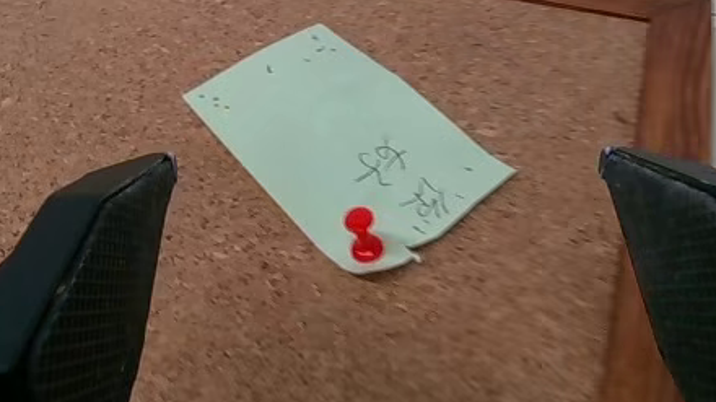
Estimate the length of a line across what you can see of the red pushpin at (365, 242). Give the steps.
True size ≈ 1.4 cm
Edges: (353, 209), (372, 262)
Size in pixels = √((372 − 353)² + (262 − 209)²) = 56 px
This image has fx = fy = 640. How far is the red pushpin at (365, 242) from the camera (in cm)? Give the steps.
Distance from the camera = focal length × true size ÷ size in pixels = 640 × 1.4 ÷ 56 = 16.0 cm
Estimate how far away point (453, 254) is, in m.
0.146
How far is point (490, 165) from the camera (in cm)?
16.3
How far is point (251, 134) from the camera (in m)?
0.177
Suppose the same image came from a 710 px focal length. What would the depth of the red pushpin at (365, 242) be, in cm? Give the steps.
Distance from the camera = focal length × true size ÷ size in pixels = 710 × 1.4 ÷ 56 = 17.7 cm
